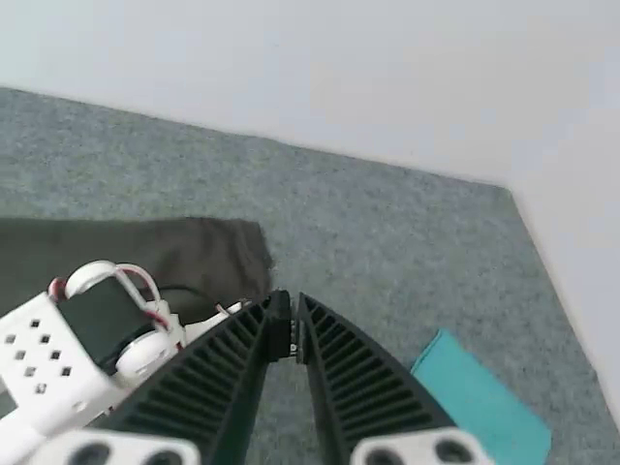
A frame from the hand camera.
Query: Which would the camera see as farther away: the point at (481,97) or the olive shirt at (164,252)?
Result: the point at (481,97)
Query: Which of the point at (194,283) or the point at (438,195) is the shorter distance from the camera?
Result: the point at (194,283)
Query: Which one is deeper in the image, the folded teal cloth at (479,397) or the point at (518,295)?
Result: the point at (518,295)
